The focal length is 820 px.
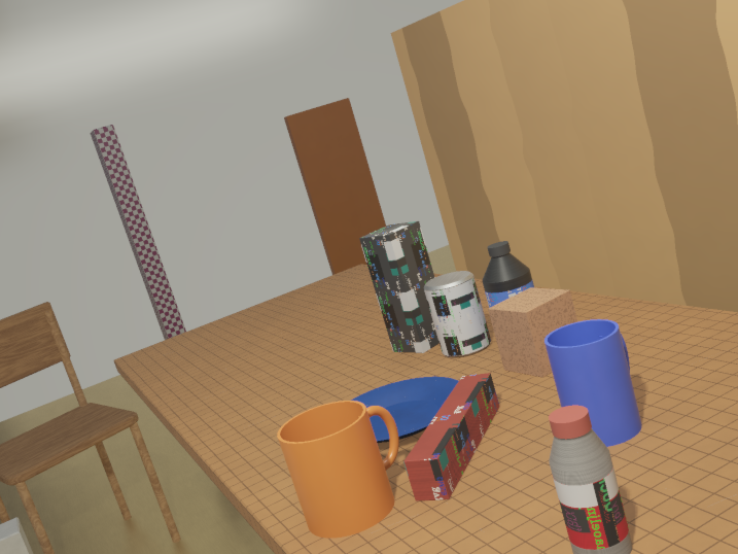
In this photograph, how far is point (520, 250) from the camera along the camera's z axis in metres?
1.912

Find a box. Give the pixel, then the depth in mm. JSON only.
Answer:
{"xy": [530, 327], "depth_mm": 1011}

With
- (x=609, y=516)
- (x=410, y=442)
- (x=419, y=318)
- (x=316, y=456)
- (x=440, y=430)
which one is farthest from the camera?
(x=419, y=318)

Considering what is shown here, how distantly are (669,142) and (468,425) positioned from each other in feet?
2.518

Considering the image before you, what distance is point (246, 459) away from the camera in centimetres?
104.4

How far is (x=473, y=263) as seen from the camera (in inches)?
83.36

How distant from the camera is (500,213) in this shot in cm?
193.0

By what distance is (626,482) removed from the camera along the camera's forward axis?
73.7 centimetres

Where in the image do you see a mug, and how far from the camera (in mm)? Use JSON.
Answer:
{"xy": [596, 377], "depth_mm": 793}

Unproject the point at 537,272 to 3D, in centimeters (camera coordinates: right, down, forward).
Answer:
(38.4, -1.1, 188.0)

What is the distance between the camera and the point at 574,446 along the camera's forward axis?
2.026 feet

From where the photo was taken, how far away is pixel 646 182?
4.865 feet

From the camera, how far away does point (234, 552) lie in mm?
2533

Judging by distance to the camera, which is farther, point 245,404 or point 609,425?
point 245,404

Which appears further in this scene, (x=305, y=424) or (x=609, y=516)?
(x=305, y=424)

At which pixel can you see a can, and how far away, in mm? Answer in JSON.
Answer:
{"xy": [457, 314], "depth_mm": 1163}

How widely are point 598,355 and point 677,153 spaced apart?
0.734 metres

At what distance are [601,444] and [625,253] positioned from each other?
103.8 centimetres

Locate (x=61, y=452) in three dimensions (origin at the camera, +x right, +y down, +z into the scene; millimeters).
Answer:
(-929, 530, 2469)

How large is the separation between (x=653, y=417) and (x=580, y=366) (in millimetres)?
114
